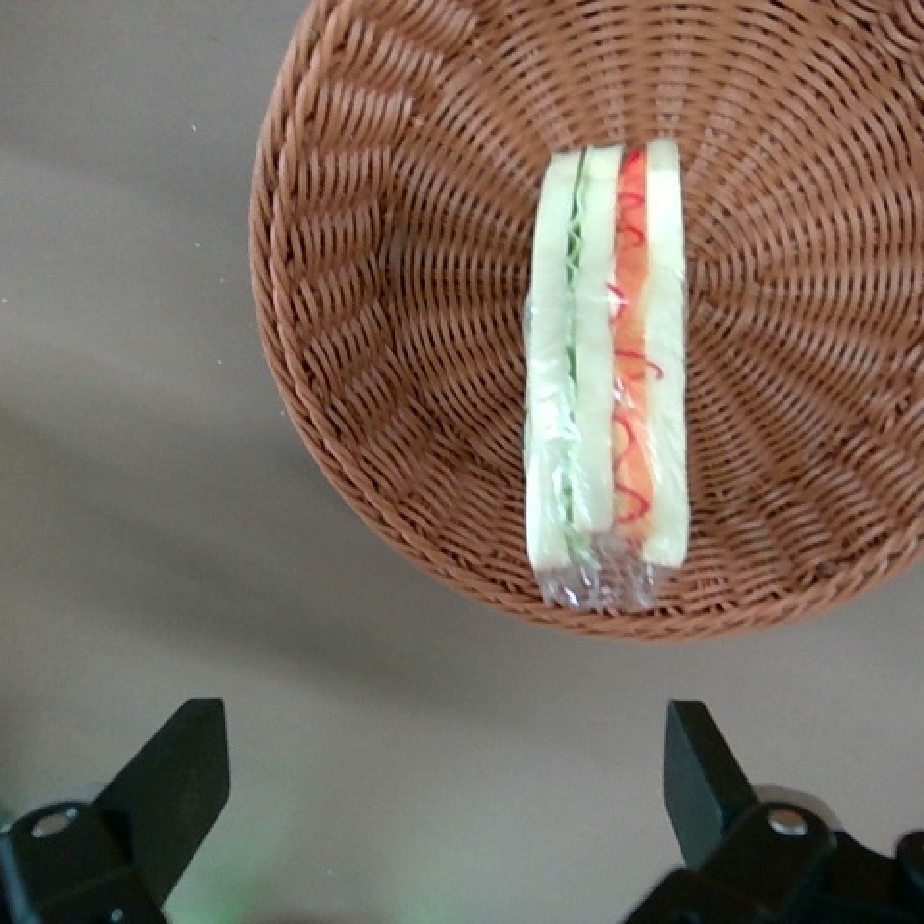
Can you estimate how wide the sandwich actually is?
A. 9.0cm
B. 5.0cm
B
What's the camera's distance to the basket?
A. 5.8cm
B. 16.9cm
C. 28.8cm
D. 9.9cm
C
What depth does the camera see the sandwich at?
A. 23.3cm
B. 39.1cm
C. 65.6cm
A
What's the real length of the sandwich, longest dimension?
A. 15.9cm
B. 25.3cm
C. 40.3cm
A
How far do you reckon the sandwich at x=609, y=385 is from the basket at x=849, y=289?
A. 2.9cm
B. 1.4cm
C. 12.3cm
D. 6.0cm
C
